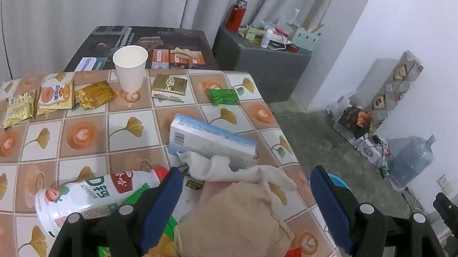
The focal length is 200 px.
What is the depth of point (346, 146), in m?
1.336
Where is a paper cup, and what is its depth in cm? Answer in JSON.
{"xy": [130, 58], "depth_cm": 33.9}
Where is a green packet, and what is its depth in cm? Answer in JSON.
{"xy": [219, 96], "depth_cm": 43.8}
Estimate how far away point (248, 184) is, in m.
0.241
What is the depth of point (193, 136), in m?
0.280
